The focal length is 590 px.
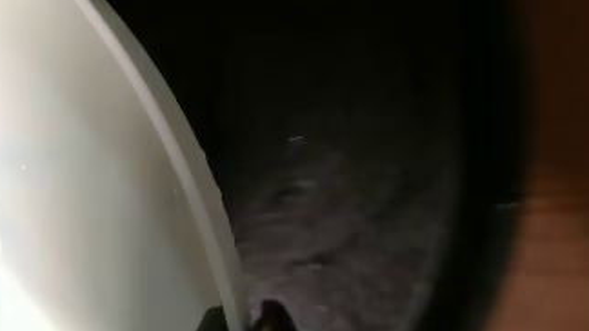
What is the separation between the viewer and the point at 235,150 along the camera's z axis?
20.3 cm

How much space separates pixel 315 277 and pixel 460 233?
52mm

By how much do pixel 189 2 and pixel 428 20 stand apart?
3.26 inches

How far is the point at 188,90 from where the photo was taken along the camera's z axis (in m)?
0.201

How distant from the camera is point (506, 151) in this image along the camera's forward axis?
211 millimetres

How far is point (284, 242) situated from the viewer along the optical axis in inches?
8.11

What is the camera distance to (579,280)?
0.720 ft

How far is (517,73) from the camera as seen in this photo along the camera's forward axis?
0.699 feet

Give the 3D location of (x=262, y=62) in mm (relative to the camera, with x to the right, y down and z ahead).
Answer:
(-12, -36, 204)

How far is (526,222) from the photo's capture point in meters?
0.217

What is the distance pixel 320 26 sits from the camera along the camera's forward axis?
205 mm

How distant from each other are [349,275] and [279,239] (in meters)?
0.027

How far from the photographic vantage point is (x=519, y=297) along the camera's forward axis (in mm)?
218

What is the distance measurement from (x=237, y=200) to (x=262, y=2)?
0.069 m

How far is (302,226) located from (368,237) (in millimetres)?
23

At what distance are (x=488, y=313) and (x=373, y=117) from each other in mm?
78

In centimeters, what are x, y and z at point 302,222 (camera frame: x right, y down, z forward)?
(0.2, 2.0, 20.6)

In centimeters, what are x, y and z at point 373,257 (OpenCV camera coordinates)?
(2.6, 3.1, 20.9)
